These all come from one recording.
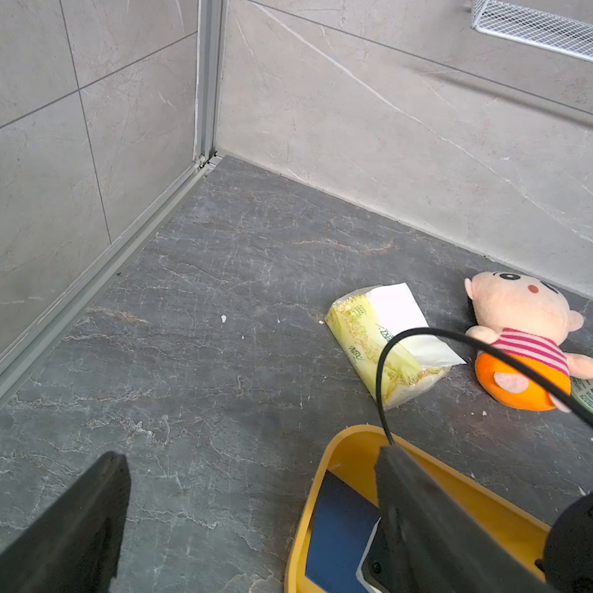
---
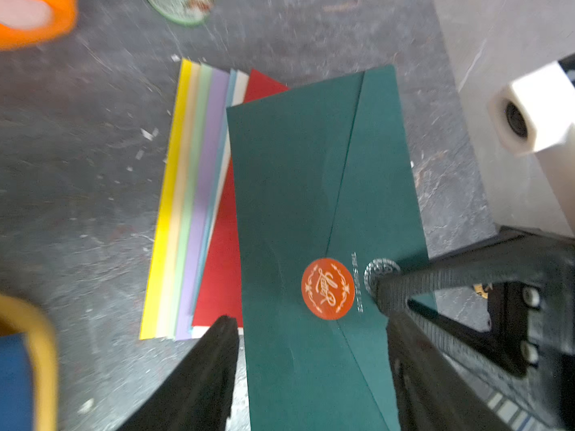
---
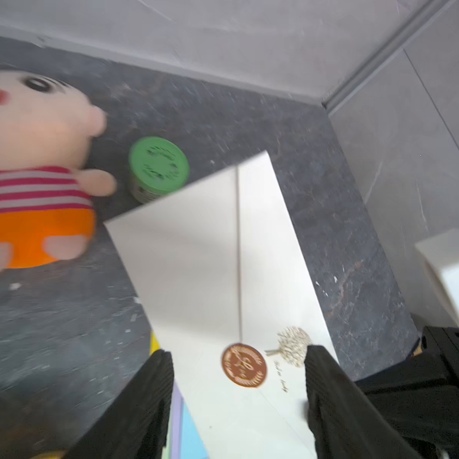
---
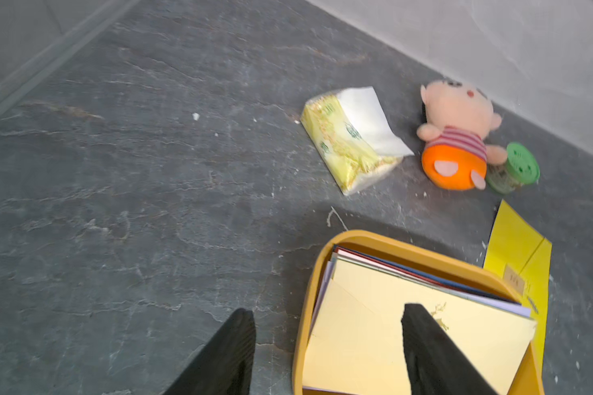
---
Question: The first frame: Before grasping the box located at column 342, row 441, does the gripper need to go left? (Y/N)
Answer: N.

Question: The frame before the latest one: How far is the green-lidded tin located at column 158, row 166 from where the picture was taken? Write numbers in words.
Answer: Thirty-one centimetres.

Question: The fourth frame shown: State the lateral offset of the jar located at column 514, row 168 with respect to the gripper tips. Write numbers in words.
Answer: Twenty-nine centimetres to the right.

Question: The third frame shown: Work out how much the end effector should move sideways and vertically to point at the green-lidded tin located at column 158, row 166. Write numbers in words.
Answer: Ten centimetres to the left, zero centimetres up.

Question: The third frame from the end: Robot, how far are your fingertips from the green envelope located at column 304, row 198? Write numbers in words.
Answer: Seven centimetres.

